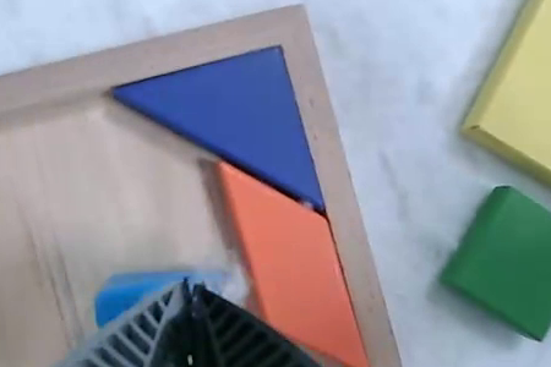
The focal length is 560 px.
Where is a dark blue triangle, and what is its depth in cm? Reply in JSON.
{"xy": [234, 105], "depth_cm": 14.0}
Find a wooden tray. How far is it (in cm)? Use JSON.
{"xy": [32, 190], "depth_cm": 14.1}
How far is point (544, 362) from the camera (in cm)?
15.7
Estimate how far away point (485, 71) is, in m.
0.147
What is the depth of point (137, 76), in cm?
13.8
